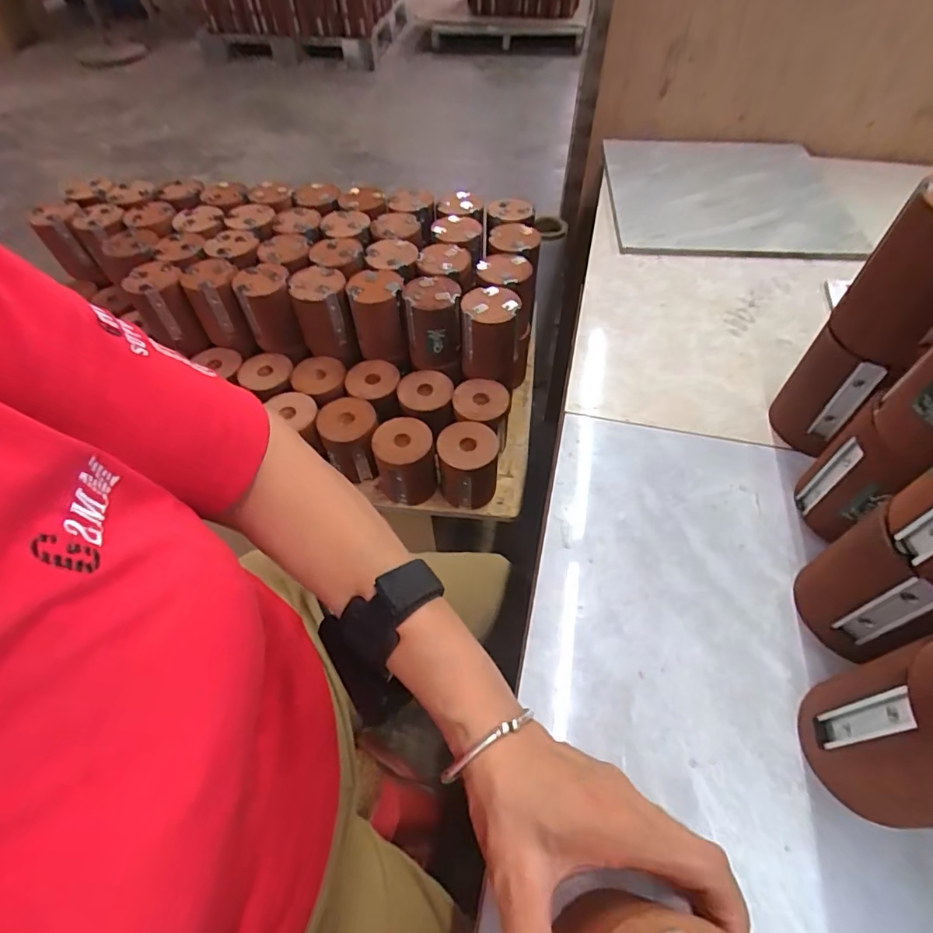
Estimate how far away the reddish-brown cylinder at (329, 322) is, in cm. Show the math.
Opposite edges: (325, 267), (346, 366)
True size ≈ 14.6 cm
Size in pixels = √((346 − 325)² + (366 − 267)²) = 101 px
Focal length ≈ 510 px
Depth = focal length × true size / size in pixels = 510 × 14.6 / 101 = 73.7 cm
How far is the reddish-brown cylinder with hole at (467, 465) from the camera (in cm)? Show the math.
Opposite edges: (468, 421), (468, 510)
True size ≈ 12.3 cm
Size in pixels = 510 − 421 = 89 px
Depth = focal length × true size / size in pixels = 510 × 12.3 / 89 = 70.5 cm
